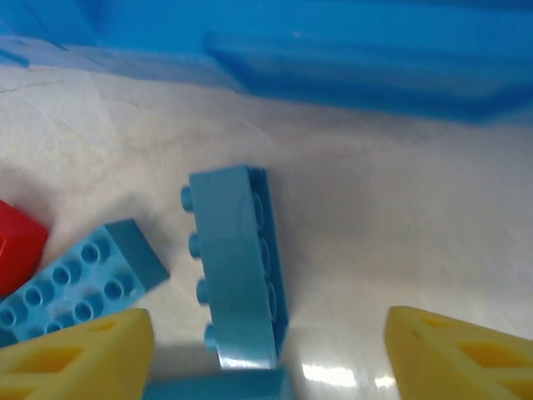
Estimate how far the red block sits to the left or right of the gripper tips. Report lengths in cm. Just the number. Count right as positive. -10.2
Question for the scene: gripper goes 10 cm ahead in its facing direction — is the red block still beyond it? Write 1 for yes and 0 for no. 0
